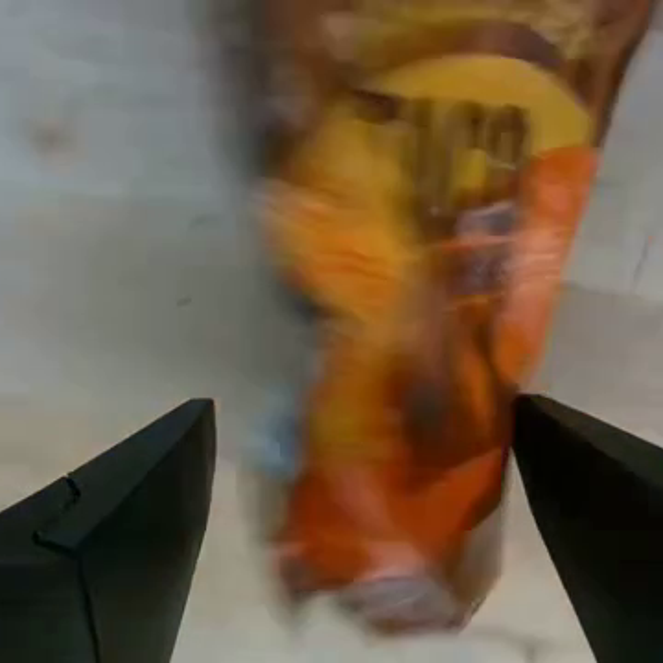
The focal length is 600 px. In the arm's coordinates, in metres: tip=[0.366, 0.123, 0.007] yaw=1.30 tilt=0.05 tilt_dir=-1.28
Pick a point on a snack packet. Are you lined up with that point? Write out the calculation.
Snack packet: at (426, 315)
Where the gripper would land: (378, 429)
Gap right in the picture ≈ 0.007 m
Gap up in the picture ≈ 0.025 m
Picture right, in the arm's axes = (cos(yaw), sin(yaw)) = (cos(1.30), sin(1.30)) = (0.267, 0.964)
Picture up, in the arm's axes = (-sin(yaw), cos(yaw)) = (-0.964, 0.267)
Move = gap right × picture right + gap up × picture up = 0.007 × (0.267, 0.964) + 0.025 × (-0.964, 0.267) = (-0.022, 0.013) m
Target = tip + move = (0.366, 0.123) + (-0.022, 0.013) = (0.344, 0.136) m
Distance to move = √((-0.022)² + 0.013²) = 0.026 m
Lined up (within 0.02 m)? 0.026 ≥ 0.02, so no
